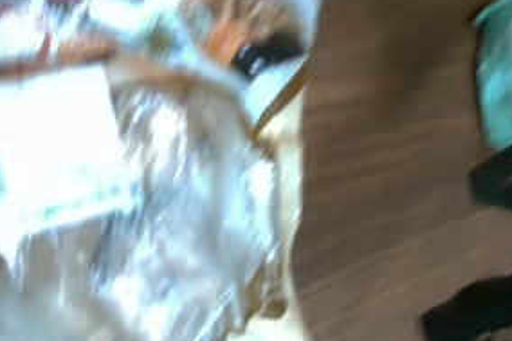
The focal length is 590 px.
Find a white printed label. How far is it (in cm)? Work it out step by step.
Location: (15, 139)
Endpoints: (1, 83), (36, 231)
Size in the image = √((36 − 1)² + (231 − 83)²) = 152 px
Actual size ≈ 4.0 cm
Distance from the camera = focal length × actual size / size in the image = 590 × 4.0 / 152 = 15.5 cm
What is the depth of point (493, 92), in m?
0.292
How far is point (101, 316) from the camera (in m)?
0.178
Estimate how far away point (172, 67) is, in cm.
17.7
